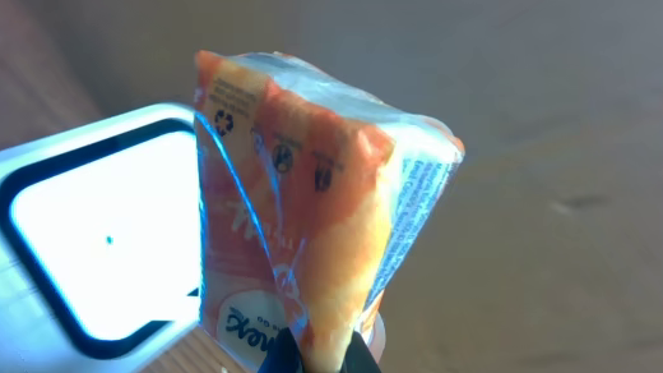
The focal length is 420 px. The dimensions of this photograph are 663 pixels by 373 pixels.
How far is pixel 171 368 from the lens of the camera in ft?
0.76

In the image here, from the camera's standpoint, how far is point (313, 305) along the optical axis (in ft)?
0.23

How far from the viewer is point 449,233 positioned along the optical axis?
0.24 meters

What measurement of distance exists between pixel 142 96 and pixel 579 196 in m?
0.26

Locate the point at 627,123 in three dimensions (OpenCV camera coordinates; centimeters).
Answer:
(13.6, -2.9, 18.8)

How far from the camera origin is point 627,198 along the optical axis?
0.659 feet

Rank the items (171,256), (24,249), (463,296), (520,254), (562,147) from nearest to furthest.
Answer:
(24,249) → (171,256) → (562,147) → (520,254) → (463,296)

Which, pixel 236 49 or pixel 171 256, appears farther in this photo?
pixel 236 49

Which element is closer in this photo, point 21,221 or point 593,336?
point 21,221

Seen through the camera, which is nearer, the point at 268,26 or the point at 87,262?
the point at 87,262

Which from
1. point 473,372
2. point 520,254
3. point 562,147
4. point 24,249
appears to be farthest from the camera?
point 473,372

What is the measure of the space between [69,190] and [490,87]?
0.18 m

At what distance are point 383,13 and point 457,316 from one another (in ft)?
0.60

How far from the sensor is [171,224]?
0.17 m

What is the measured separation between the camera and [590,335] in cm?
23.7

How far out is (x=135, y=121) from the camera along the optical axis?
16.7 centimetres

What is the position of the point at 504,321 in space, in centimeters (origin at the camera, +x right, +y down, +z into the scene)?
(10.6, 8.3, 25.0)

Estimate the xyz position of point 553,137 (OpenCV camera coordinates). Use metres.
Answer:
(0.107, -0.024, 0.200)

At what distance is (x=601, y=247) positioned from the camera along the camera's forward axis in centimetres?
21.4

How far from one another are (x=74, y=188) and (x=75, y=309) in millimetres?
42

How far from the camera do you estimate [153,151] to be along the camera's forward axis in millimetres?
170

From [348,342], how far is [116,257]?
0.11m

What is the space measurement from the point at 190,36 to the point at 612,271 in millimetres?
264
